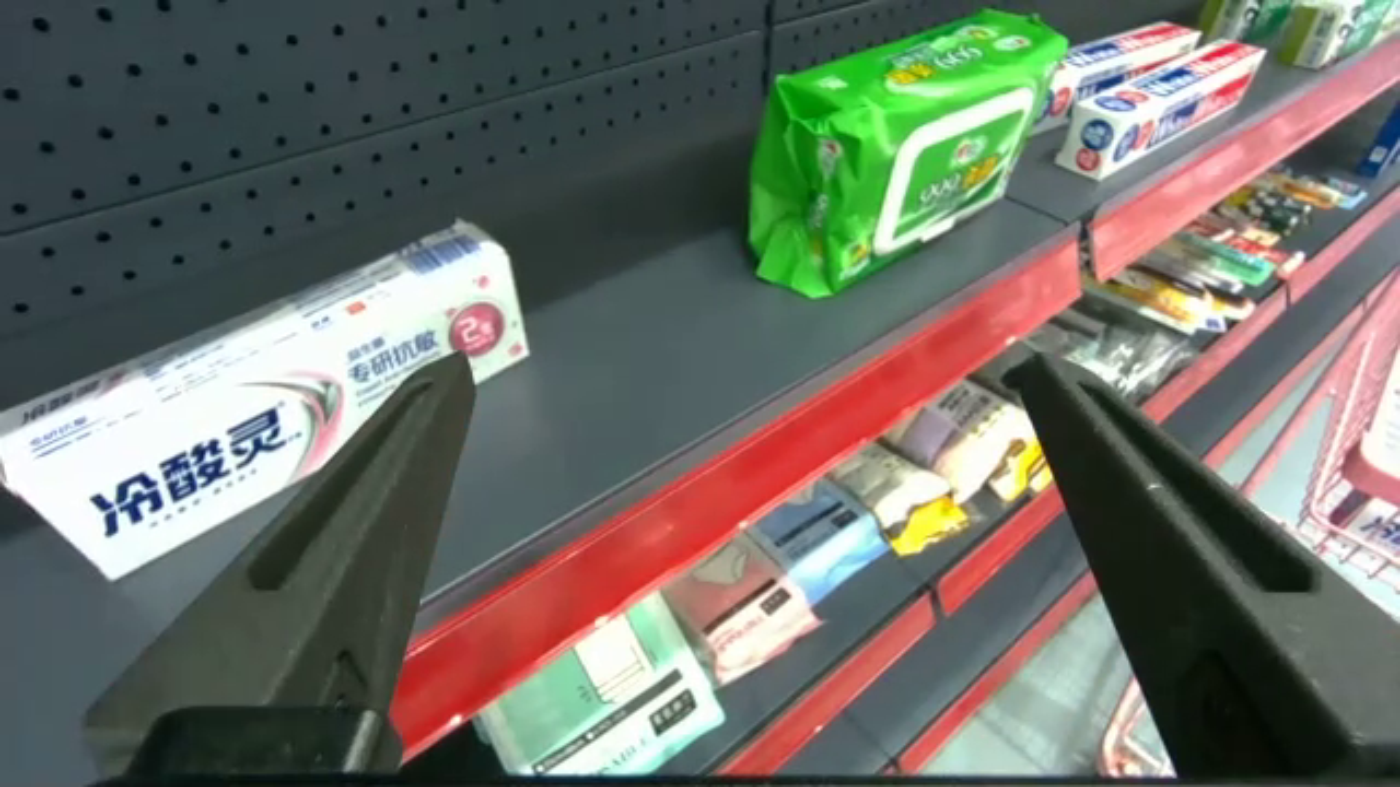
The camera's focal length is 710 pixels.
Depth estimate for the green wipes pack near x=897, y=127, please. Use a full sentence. From the viewpoint of this photo, the green wipes pack near x=897, y=127 is 339 mm away.
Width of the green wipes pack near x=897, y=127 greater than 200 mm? no
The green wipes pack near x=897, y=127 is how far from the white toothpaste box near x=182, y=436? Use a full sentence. In the real scene, the white toothpaste box near x=182, y=436 and the green wipes pack near x=897, y=127 are separated by 334 mm, point to point.
